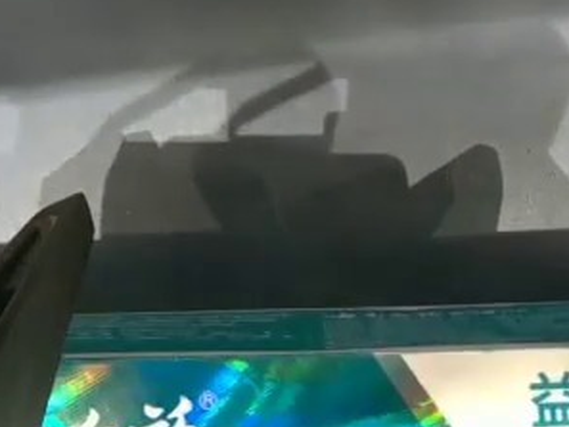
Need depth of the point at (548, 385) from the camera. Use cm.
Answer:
12.5
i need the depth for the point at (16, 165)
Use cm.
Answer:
16.8
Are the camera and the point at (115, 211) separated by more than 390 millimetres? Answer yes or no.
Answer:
no
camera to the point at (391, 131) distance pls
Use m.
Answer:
0.167
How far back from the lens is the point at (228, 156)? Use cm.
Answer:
16.8
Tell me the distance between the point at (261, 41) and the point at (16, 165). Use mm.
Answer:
72
